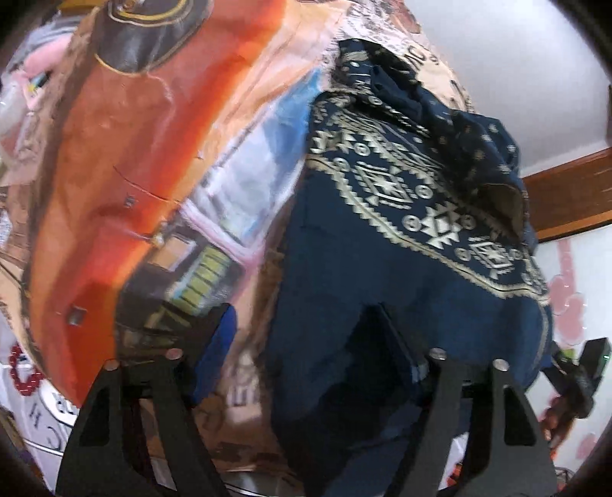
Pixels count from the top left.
Camera distance of the spot at <369, 103>?
Answer:
about 0.195m
Which sits further from the lens, the spot at <478, 233> or the spot at <310, 285>?
Answer:
the spot at <478, 233>
i need the depth for the spot at <284, 297>
Answer:
about 0.123m
The spot at <305, 301> — depth?
Answer:
about 0.122m
I need to know: is the spot at <445, 130> over 0.3m from the camera? (yes/no)
Answer:
no
How far is the spot at <417, 322> from me, looking through this camera?
Answer:
about 0.120m
I need the actual distance from the spot at <369, 103> to the spot at <305, 301>, not the on-screen one.
Answer:
about 0.195m
How far is the spot at <284, 297> located from the spot at <310, 285>?
Answer:
about 0.015m
